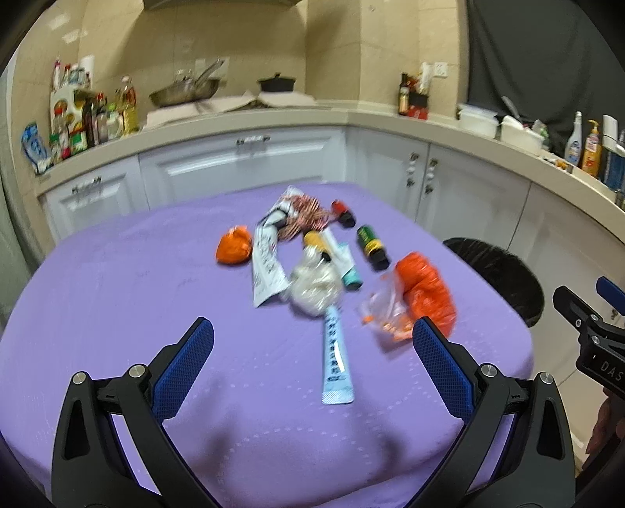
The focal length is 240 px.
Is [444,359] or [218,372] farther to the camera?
[218,372]

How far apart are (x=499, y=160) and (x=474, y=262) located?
10.66 inches

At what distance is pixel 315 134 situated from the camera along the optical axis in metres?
0.85

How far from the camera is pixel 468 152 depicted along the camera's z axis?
507mm

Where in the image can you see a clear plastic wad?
[315,287]

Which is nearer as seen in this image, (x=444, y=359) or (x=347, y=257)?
(x=444, y=359)

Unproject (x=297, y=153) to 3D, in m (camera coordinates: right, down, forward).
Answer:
(-0.063, -0.377, 0.856)

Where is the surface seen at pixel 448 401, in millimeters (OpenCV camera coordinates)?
(51, 57, 69)

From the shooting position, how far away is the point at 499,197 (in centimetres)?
49.3

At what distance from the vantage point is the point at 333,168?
0.98 m

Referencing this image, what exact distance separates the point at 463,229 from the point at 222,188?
794 millimetres

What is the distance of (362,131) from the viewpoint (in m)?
0.84

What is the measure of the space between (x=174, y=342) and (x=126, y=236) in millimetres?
288

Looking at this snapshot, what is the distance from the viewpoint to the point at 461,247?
493 millimetres

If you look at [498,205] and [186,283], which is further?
[498,205]

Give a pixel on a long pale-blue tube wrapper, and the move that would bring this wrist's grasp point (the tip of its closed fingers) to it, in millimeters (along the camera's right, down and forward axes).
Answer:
(336, 362), offset (18, 50, 45)

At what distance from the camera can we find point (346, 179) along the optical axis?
1.03m

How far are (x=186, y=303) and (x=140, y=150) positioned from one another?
0.61 m

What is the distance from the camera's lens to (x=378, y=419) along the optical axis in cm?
14.1
